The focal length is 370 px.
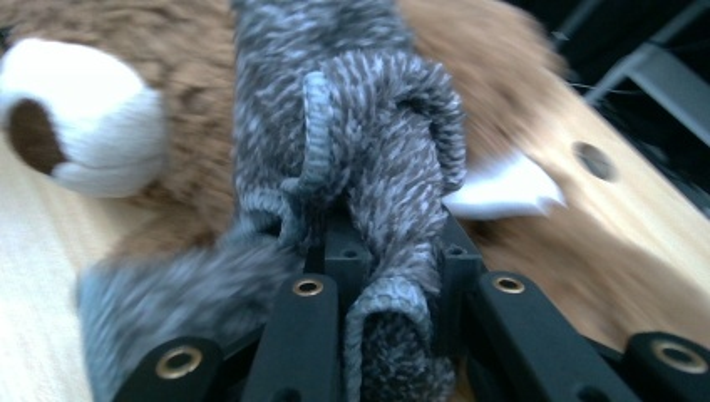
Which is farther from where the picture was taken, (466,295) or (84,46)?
(84,46)

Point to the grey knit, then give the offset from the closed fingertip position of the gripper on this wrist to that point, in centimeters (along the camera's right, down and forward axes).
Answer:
[369, 168], offset (-0.5, -1.4, -2.4)

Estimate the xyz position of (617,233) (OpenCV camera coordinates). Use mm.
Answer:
(244, 31, 335)

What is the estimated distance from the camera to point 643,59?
4.782ft

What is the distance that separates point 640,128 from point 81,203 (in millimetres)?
2088

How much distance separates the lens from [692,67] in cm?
147.5

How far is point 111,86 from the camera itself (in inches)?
5.22

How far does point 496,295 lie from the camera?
0.068m

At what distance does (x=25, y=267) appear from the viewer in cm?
16.6

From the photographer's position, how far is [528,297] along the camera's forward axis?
2.63 inches

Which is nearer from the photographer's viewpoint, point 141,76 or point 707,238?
point 141,76

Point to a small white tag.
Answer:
(503, 190)

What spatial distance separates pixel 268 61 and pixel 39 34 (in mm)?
103

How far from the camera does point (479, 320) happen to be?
0.069 meters

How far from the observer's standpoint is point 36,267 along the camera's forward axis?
167 mm

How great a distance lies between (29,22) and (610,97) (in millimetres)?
2032

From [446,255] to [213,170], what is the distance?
10.8 centimetres

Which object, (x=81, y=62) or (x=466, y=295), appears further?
(x=81, y=62)

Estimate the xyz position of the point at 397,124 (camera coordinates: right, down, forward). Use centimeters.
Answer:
(1.1, -1.8, 8.8)
